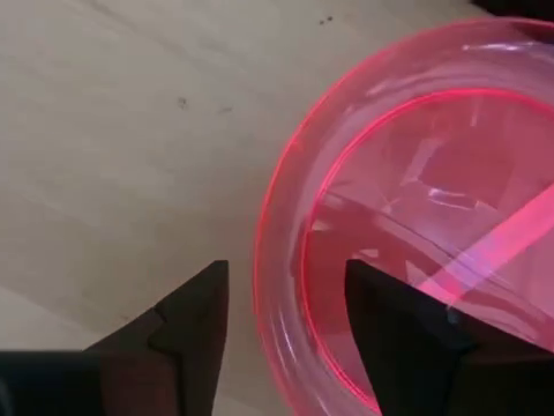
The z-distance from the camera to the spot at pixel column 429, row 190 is 12.2 centimeters.
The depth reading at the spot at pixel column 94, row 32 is 11.4 centimeters.
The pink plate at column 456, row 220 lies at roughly 12.3 centimeters from the camera.
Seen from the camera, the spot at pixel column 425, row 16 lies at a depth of 12.6 centimeters.
